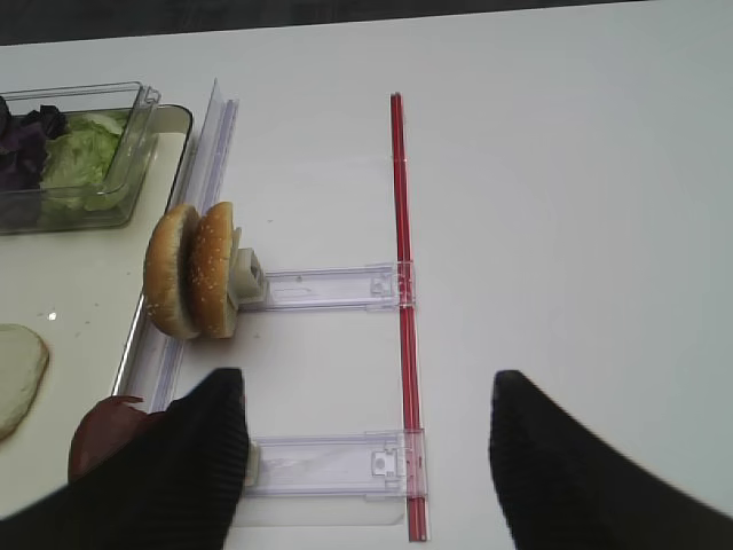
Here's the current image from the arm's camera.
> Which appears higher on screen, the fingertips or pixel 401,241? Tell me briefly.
Pixel 401,241 is higher in the camera image.
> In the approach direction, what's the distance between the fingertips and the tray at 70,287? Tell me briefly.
Approx. 29.6 centimeters.
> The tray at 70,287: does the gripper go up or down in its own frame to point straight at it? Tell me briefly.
You'd move down.
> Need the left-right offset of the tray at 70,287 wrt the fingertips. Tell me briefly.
Best guess: 22.8 centimeters left.
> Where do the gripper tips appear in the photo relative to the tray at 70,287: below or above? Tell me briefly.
In the photo, the gripper tips are below the tray at 70,287.
